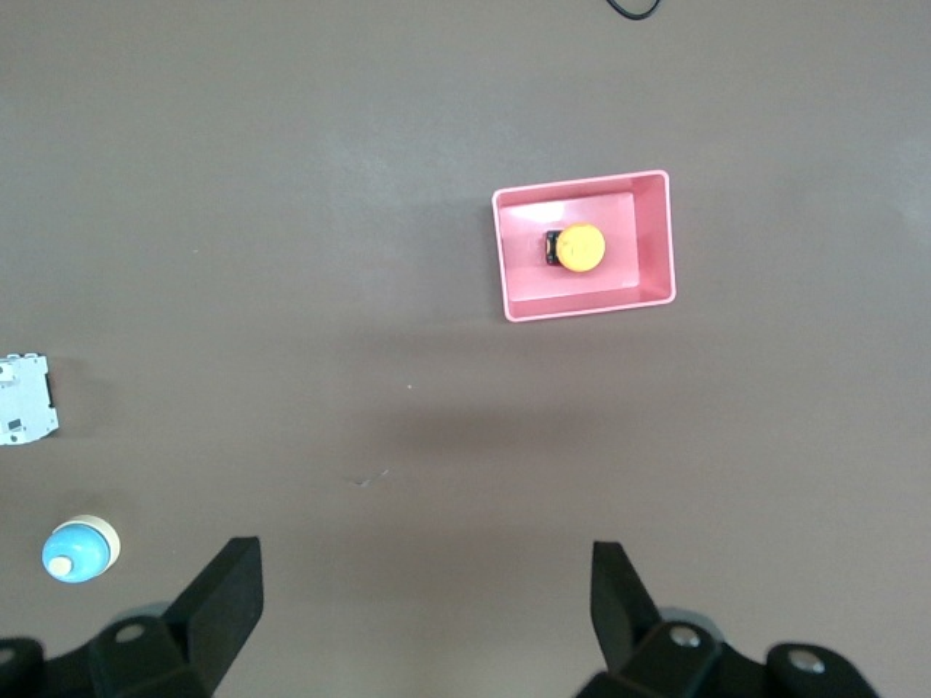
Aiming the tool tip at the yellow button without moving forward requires 10.2 cm right and 11.2 cm up.
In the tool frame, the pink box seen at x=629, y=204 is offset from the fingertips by 16.3 cm right, 15.4 cm up and 37.6 cm forward.
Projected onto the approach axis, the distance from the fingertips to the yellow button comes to 30.2 cm.
